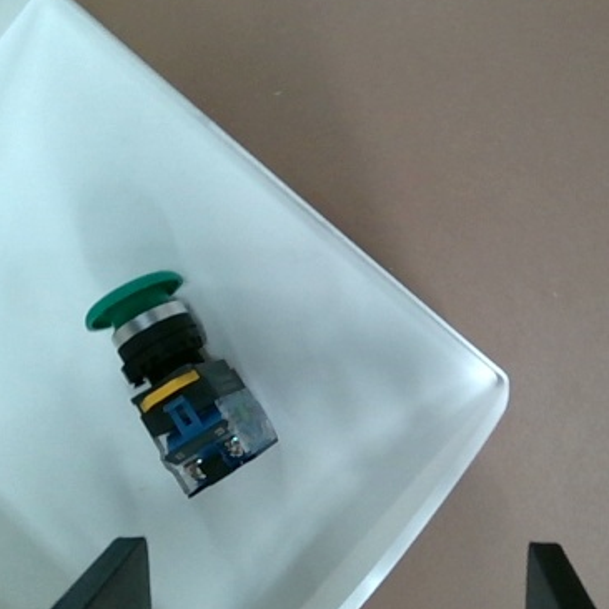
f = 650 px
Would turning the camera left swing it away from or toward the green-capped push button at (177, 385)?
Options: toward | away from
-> toward
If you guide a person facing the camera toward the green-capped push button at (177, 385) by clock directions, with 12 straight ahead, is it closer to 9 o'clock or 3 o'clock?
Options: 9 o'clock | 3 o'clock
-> 3 o'clock
